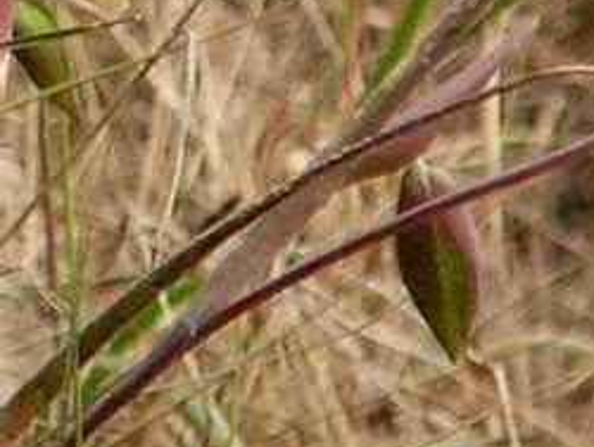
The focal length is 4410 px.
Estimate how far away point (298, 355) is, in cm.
44.7
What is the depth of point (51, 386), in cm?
33.1
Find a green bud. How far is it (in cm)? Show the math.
Position in the image: (440, 260)
Opposite edges: (419, 160), (457, 357)
Size in pixels = √((457 - 419)² + (357 - 160)²) = 201 px
Physical size ≈ 1.5 cm
Depth = focal length · physical size / size in pixels = 4410 · 1.5 / 201 = 32.9 cm
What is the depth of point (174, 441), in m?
0.445
